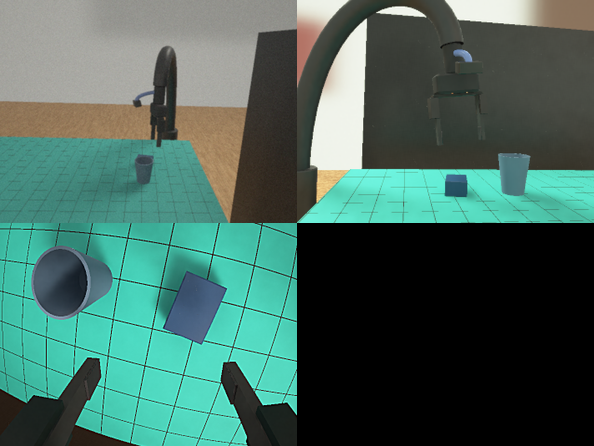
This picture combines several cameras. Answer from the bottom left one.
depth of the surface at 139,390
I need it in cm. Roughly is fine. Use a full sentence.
Relative to the camera, the surface at 139,390 sits at a depth of 28 cm.
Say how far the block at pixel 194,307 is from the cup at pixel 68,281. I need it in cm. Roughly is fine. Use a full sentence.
The segment joining the block at pixel 194,307 and the cup at pixel 68,281 has a length of 14 cm.
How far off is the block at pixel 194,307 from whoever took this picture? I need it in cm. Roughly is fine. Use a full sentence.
The estimated depth of the block at pixel 194,307 from the camera is 21 cm.
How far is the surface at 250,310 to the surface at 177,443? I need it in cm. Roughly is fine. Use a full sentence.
The distance from the surface at 250,310 to the surface at 177,443 is 22 cm.
